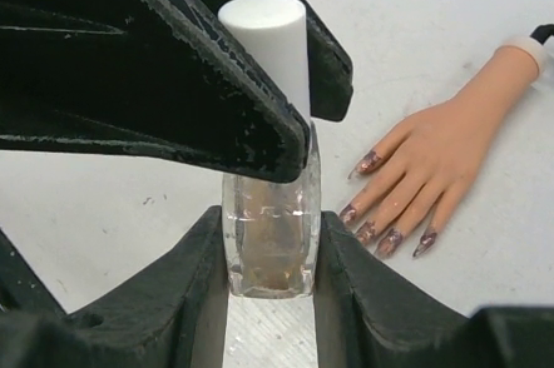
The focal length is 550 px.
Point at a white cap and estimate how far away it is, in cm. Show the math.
Location: (265, 19)
Edge pixels: (261, 66), (305, 28)
Apparent size = √((305 − 261)² + (66 − 28)²) = 58 px
Real size ≈ 1.0 cm
Distance from the camera = focal length × real size / apparent size = 550 × 1.0 / 58 = 9.5 cm
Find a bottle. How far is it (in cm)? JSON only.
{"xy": [272, 210], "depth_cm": 11.3}
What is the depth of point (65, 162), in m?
0.510
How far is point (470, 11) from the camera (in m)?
0.611
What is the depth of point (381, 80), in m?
0.559
